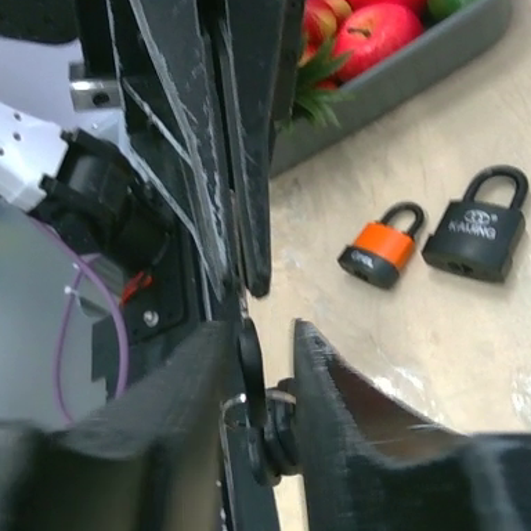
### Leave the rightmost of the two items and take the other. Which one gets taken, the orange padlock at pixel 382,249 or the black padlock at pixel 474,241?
the orange padlock

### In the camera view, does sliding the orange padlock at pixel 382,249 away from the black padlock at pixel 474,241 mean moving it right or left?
left

